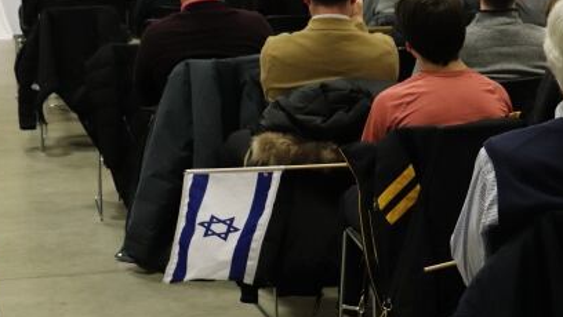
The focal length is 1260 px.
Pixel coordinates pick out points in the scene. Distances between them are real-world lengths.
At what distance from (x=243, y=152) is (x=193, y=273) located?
60cm

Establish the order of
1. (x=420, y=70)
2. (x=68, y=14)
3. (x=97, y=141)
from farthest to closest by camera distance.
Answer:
(x=68, y=14) > (x=97, y=141) > (x=420, y=70)

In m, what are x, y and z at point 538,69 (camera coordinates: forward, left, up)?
(4.09, -0.82, 0.28)

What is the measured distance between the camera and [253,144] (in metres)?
3.72

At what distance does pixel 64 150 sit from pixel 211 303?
299cm

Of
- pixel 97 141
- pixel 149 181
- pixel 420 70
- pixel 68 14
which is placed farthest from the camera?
pixel 68 14

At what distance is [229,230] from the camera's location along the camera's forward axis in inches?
141

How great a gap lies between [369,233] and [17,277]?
1.86 metres

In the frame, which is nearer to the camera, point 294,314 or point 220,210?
point 220,210

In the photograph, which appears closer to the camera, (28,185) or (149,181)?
(149,181)

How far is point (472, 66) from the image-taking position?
162 inches

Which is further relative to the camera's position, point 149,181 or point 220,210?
point 149,181

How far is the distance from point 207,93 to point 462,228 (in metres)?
2.00

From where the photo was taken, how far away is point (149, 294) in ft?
14.8

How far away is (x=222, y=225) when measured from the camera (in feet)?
11.7

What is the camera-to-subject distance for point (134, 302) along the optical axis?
440cm

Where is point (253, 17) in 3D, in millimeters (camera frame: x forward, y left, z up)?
(4947, 111, 552)

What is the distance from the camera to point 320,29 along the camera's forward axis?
397 cm

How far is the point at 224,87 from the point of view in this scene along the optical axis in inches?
168

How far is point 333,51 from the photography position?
3.96 metres

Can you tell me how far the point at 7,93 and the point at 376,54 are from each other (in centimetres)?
570

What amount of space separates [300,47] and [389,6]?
222cm

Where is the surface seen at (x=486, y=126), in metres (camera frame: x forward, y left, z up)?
(3.00, -0.48, 0.08)
